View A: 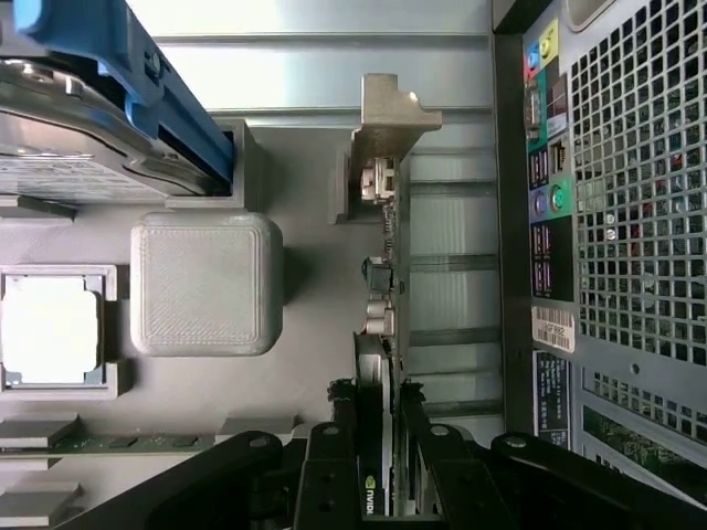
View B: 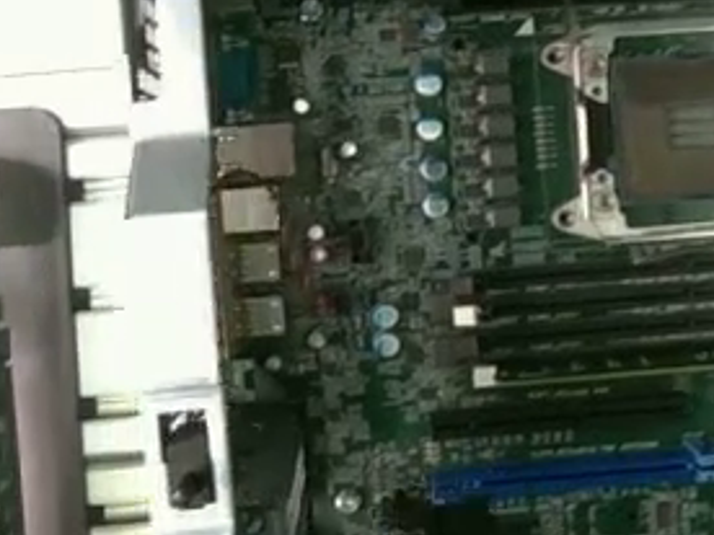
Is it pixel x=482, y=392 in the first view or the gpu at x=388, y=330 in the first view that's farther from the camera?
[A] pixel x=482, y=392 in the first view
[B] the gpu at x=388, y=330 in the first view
A
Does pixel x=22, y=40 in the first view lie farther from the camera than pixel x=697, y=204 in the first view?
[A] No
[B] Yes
A
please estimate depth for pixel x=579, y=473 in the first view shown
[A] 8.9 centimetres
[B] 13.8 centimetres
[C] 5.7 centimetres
A
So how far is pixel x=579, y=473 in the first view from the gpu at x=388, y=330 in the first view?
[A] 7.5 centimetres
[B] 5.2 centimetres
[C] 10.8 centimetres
A
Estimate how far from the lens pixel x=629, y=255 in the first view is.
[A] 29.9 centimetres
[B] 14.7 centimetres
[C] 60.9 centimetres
B
